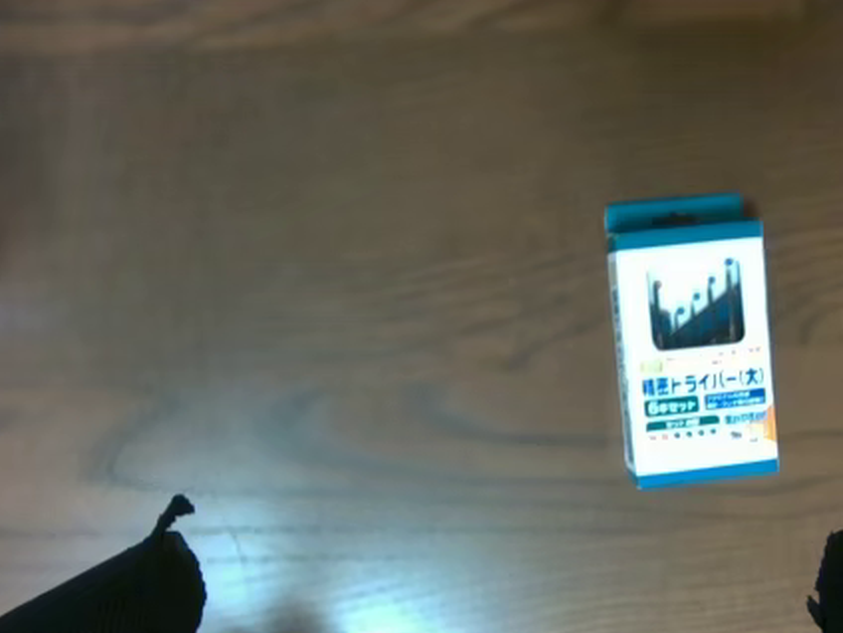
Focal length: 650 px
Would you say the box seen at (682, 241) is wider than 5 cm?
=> yep
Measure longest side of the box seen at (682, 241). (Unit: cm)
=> roughly 15.0 cm
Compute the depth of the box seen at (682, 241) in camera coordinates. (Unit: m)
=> roughly 0.327 m
